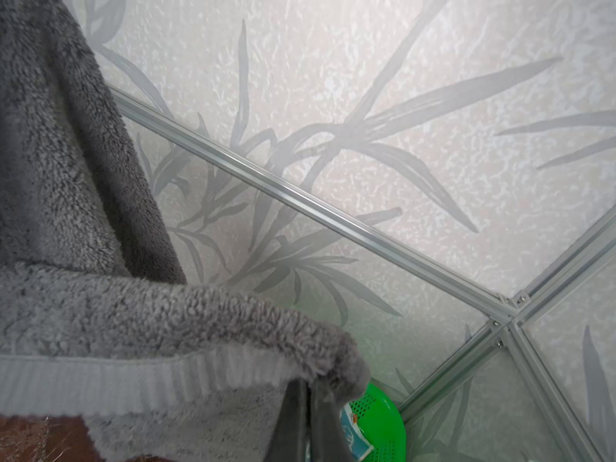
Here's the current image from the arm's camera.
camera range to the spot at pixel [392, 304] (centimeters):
57.1
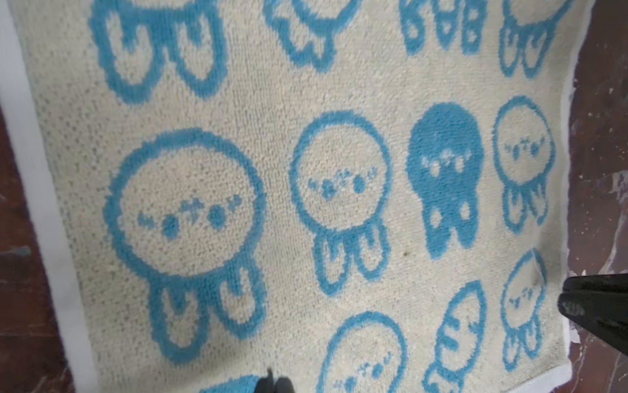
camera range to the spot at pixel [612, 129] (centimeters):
25.9
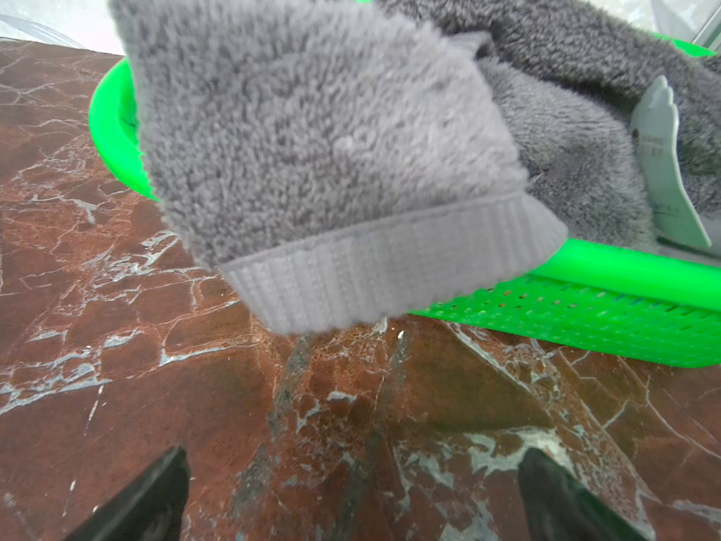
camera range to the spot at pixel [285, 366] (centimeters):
17.4
